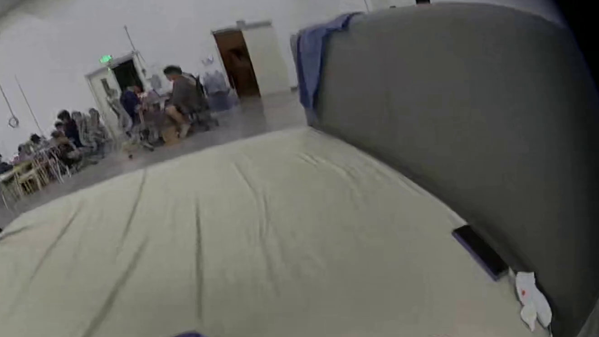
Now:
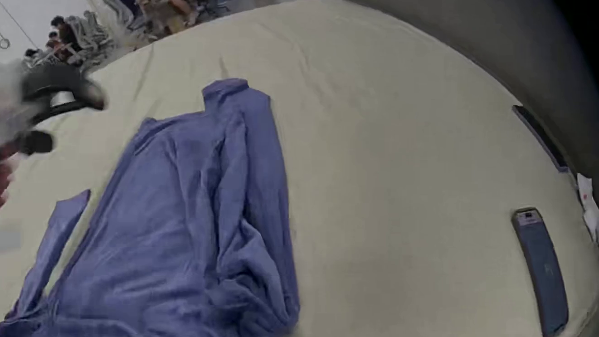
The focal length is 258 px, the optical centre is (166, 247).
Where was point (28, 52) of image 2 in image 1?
[33, 137]
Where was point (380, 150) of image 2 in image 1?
[306, 316]
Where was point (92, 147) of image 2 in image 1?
[85, 280]
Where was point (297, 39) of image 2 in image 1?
[265, 189]
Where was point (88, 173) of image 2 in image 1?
[80, 307]
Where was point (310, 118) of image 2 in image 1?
[257, 286]
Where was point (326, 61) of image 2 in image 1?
[283, 220]
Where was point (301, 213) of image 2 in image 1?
out of view
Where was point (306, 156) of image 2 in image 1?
[246, 324]
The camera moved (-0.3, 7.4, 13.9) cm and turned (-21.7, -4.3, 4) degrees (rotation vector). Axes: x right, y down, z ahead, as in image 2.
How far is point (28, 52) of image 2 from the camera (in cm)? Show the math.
Match in image 1: (33, 137)
Lens distortion: too large to triangulate
Estimated depth ≈ 450.6 cm
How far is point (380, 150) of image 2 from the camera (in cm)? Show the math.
Match in image 1: (306, 316)
Lens distortion: too large to triangulate
Estimated depth ≈ 23.3 cm
